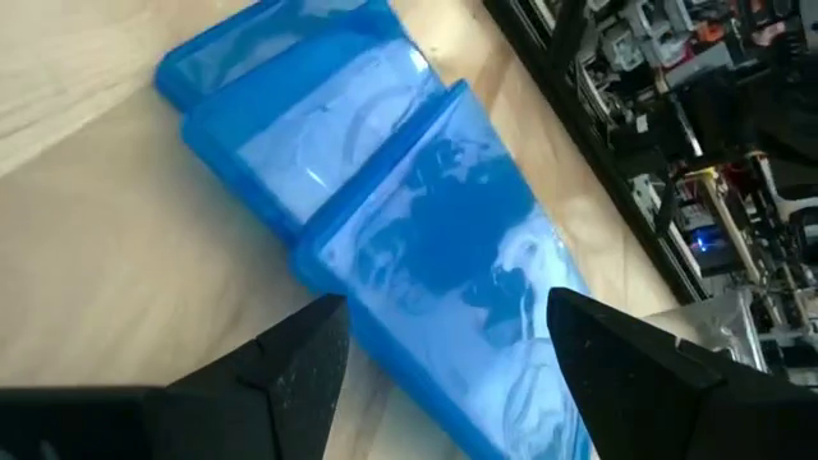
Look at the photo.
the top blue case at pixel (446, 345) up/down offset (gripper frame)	36 mm down
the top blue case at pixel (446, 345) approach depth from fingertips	32 mm
